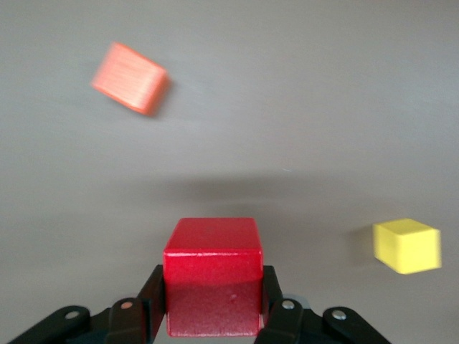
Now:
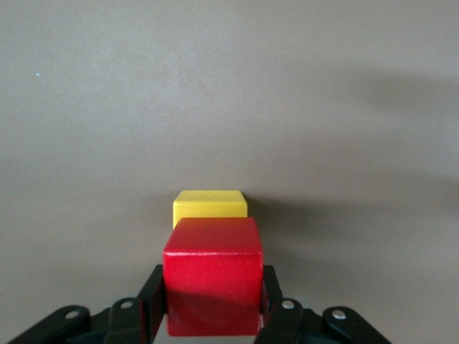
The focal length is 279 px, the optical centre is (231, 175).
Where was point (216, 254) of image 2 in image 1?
moved
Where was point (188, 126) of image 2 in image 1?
[376, 183]
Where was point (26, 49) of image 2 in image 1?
[278, 153]
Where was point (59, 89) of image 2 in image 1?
[298, 174]
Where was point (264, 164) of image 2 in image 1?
[420, 198]
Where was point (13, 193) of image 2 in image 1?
[274, 243]
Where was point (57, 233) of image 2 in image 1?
[301, 263]
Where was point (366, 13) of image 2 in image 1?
out of view
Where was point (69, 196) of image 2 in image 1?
[308, 238]
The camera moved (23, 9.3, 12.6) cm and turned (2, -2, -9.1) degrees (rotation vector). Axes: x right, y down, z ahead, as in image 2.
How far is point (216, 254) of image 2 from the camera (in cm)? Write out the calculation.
Match in image 1: it moved, so can't triangulate
Depth by eye ≈ 13.6 cm
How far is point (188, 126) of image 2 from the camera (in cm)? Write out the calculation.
Match in image 1: (376, 183)
Lens distortion: small
With the camera's turn undone = (376, 183) rotated by (-2, 2, 9.1) degrees = (385, 217)
Parallax in x = 385 - 188 = 197 px
Pixels from centre = 385 - 231 = 154 px
Depth = (focal length × move right - pixels from centre × move ahead) / parallax = (279 × 23 - 154 × 12.6) / 197 = (6417 - 1940.4) / 197 = 4476.6 / 197 = 22.7 cm
